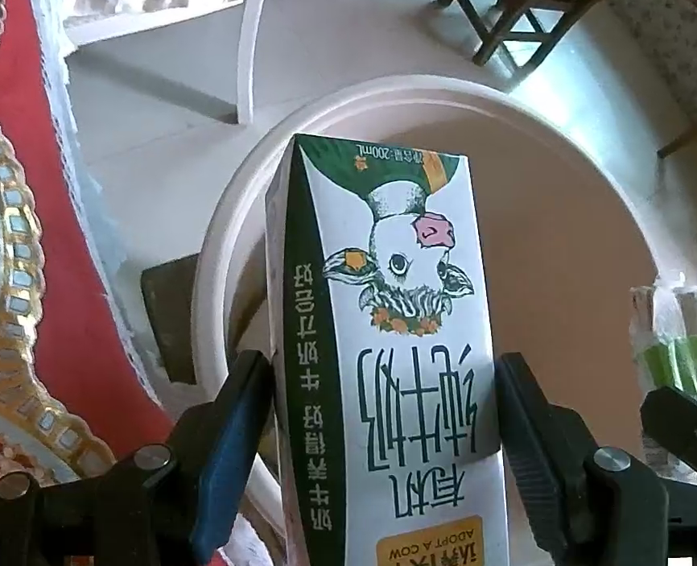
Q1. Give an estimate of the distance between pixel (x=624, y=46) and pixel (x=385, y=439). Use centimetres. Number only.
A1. 206.5

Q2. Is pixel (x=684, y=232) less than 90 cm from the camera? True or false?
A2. False

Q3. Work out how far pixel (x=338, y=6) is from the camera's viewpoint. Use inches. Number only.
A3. 45.6

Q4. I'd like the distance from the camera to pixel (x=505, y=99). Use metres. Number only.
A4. 0.257

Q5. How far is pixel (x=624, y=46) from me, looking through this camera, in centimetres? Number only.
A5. 157.7

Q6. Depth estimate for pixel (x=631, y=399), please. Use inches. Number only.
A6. 10.1

